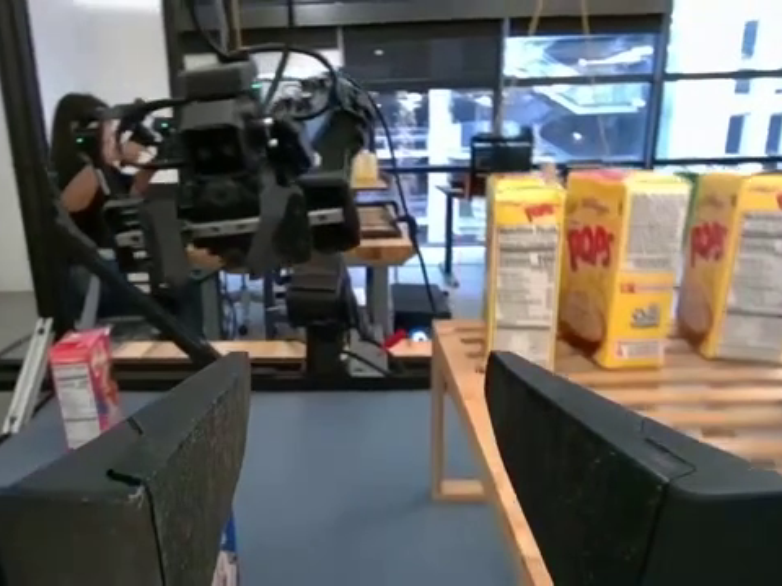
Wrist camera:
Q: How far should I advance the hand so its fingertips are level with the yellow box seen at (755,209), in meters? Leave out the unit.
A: 0.228
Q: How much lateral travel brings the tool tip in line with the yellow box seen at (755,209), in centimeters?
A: right: 25.6
